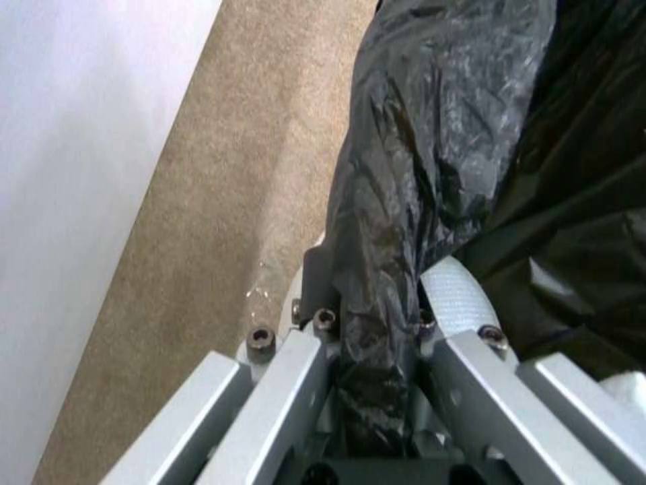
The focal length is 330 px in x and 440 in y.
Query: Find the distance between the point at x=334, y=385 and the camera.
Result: 97 mm.
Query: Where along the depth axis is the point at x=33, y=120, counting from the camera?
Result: 208 mm.
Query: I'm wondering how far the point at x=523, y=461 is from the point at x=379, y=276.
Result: 45 mm.
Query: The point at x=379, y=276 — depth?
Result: 93 mm.
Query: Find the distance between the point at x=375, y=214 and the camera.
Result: 96 mm.
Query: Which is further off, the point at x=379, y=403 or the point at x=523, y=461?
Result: The point at x=379, y=403.
